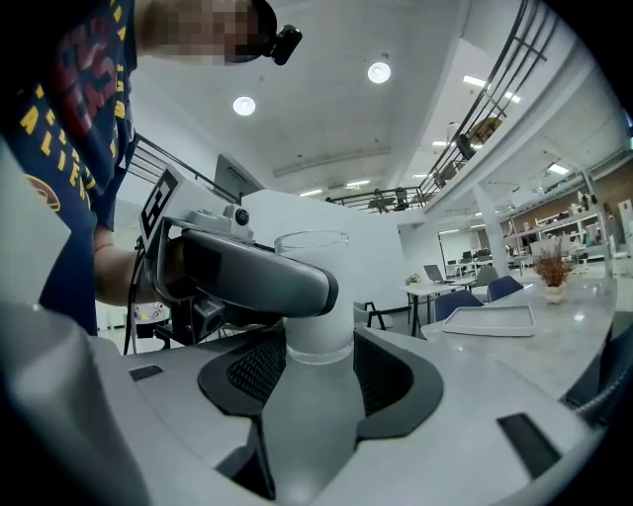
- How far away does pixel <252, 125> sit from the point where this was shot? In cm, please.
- 384.0 centimetres.
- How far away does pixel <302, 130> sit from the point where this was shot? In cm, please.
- 451.9 centimetres.
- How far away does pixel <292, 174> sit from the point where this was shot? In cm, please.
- 659.9 centimetres.
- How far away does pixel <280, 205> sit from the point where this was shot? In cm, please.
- 366.0 centimetres.
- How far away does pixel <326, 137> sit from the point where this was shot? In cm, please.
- 492.6 centimetres.
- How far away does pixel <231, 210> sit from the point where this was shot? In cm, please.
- 14.2 centimetres.
